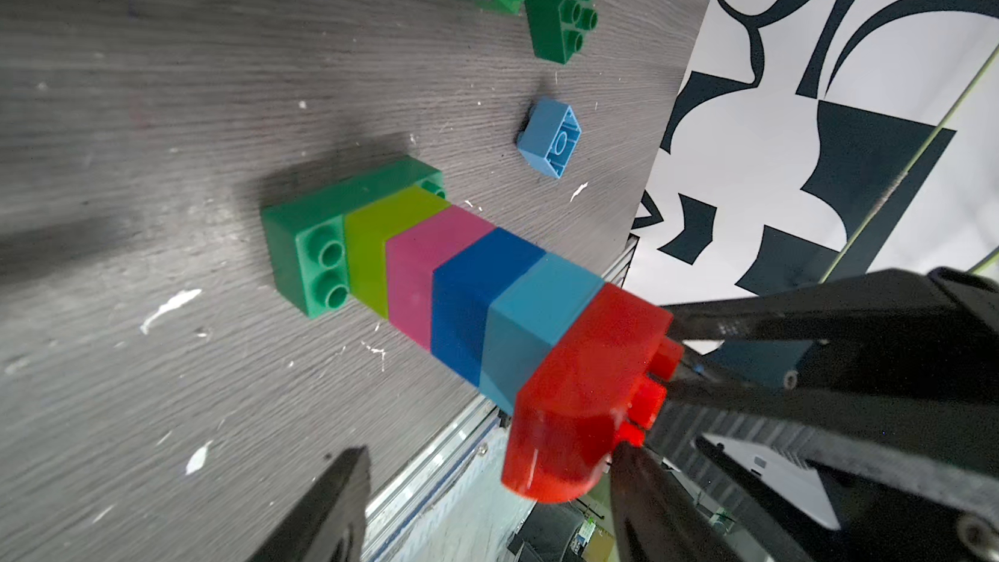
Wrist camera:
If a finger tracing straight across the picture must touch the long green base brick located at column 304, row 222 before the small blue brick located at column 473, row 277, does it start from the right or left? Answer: Left.
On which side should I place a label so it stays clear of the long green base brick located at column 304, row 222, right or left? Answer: Right.
